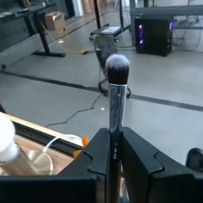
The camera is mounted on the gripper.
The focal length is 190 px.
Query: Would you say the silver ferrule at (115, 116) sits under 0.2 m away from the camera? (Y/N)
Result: Y
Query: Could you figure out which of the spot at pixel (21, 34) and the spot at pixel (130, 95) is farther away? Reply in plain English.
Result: In terms of distance to the camera, between the spot at pixel (21, 34) and the spot at pixel (130, 95) the larger belongs to the spot at pixel (21, 34).
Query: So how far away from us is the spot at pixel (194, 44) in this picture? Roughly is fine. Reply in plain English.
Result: Seen from the camera, the spot at pixel (194, 44) lies at a depth of 2.6 m.
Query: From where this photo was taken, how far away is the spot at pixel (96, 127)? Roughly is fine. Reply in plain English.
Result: The spot at pixel (96, 127) lies at roughly 1.6 m from the camera.
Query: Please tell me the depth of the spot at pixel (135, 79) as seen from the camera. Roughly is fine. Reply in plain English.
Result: The z-distance from the camera to the spot at pixel (135, 79) is 2.2 m.
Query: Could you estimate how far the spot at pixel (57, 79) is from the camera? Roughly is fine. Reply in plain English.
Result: The camera is separated from the spot at pixel (57, 79) by 2.4 m.
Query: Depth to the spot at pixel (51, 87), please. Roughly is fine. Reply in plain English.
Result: The spot at pixel (51, 87) is at a depth of 2.3 m.
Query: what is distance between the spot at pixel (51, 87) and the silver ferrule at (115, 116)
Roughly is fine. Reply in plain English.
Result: From the spot at pixel (51, 87) to the silver ferrule at (115, 116) it is 2.3 m.
